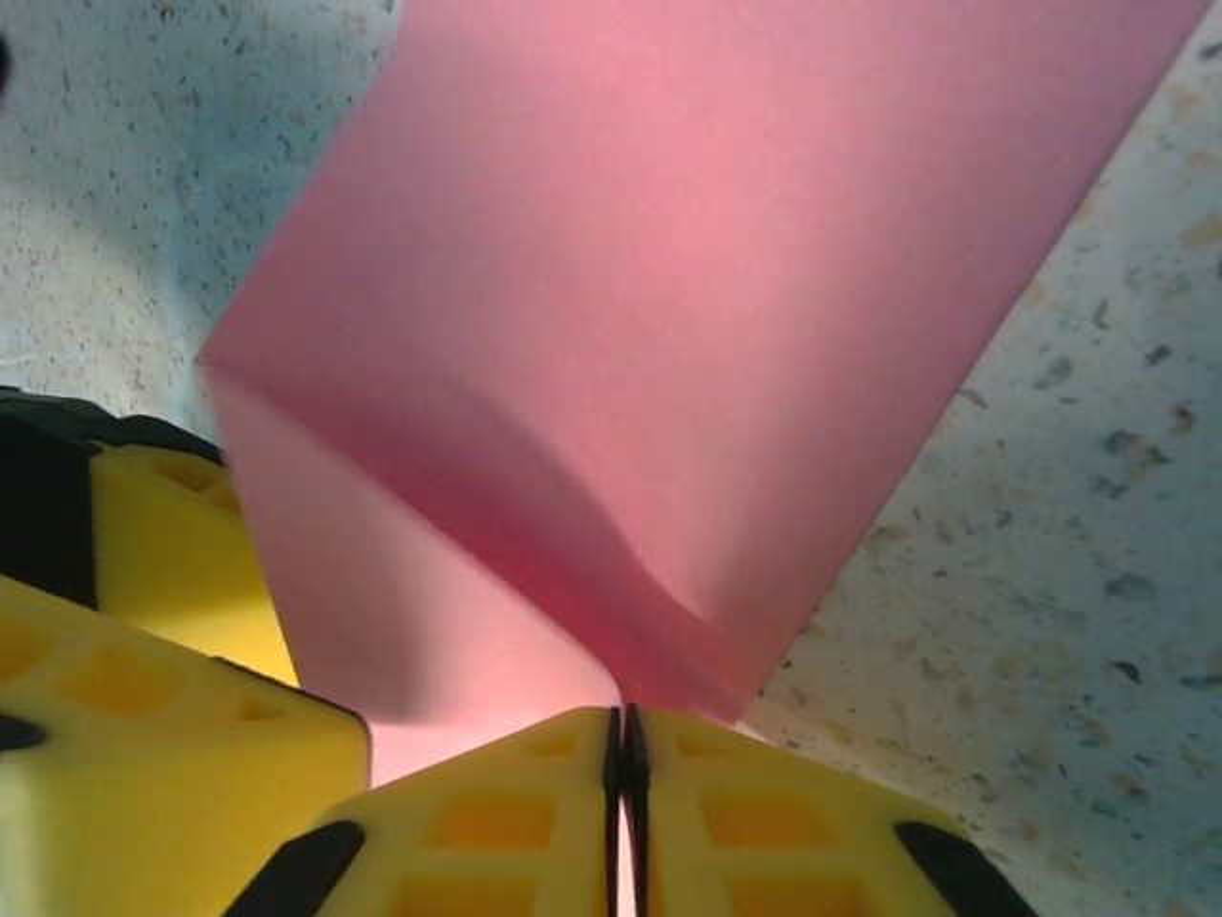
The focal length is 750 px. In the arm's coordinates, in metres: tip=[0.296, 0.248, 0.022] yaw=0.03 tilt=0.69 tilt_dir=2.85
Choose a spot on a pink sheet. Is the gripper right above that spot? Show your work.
Pink sheet: pixel (634, 285)
Where the gripper would land: (682, 699)
Gap right in the image ≈ -0.008 m
Gap up in the image ≈ 0.055 m
Image right, in the arm's axes = (cos(yaw), sin(yaw)) = (cos(0.03), sin(0.03)) = (1.000, 0.030)
Image up, in the arm's axes = (-sin(yaw), cos(yaw)) = (-0.030, 1.000)
Move = gap right × image right + gap up × image up = -0.008 × (1.000, 0.030) + 0.055 × (-0.030, 1.000) = (-0.010, 0.055) m
Goal = tip + move = (0.296, 0.248) + (-0.010, 0.055) = (0.286, 0.303) m
Distance to move = √((-0.010)² + 0.055²) = 0.056 m
Lined up (within 0.02 m)? 0.056 ≥ 0.02, so no
